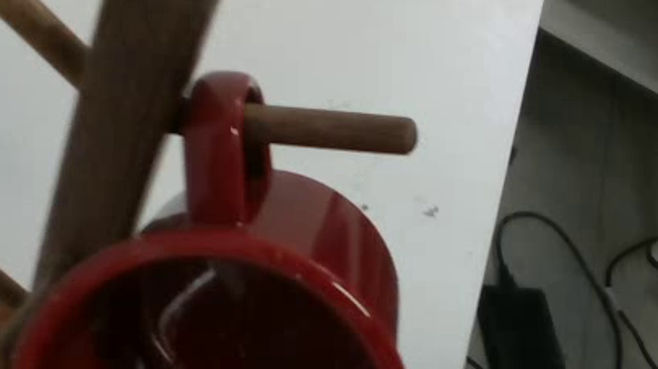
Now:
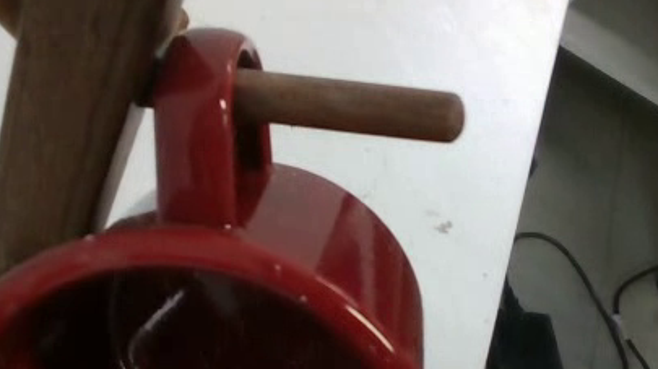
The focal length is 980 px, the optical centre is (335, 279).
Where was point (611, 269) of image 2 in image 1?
[603, 244]
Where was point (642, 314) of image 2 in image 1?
[633, 286]
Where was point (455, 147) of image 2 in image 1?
[440, 138]
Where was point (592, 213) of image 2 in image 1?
[583, 191]
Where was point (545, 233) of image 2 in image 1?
[537, 212]
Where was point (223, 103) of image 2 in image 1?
[234, 130]
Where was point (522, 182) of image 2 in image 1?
[503, 169]
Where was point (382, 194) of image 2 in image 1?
[373, 184]
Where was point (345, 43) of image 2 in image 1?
[336, 46]
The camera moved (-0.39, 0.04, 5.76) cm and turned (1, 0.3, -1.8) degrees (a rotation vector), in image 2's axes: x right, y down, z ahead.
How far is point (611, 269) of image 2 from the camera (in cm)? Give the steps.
Match in image 1: (603, 244)
Lens distortion: small
Without the rotation = (603, 244) rotated by (-1, -0.3, 1.8) degrees = (598, 269)
Parallax in x = 598 − 611 = -13 px
Pixels from centre = 598 − 335 = 263 px
Depth = (focal length × move right − pixels from centre × move ahead) ÷ parallax = (980 × (-0.39) − 263 × 5.76) ÷ (-13) = (-382.2 − 1514.88) ÷ (-13) = -1897.08 ÷ (-13) = 145.9 cm
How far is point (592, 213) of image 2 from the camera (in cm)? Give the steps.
Match in image 1: (583, 191)
Lens distortion: small
Without the rotation = (583, 191) rotated by (-1, -0.3, 1.8) degrees = (580, 216)
Parallax in x = 580 − 592 = -12 px
Pixels from centre = 580 − 335 = 245 px
Depth = (focal length × move right − pixels from centre × move ahead) ÷ parallax = (980 × (-0.39) − 245 × 5.76) ÷ (-12) = (-382.2 − 1411.2) ÷ (-12) = -1793.4 ÷ (-12) = 149.5 cm
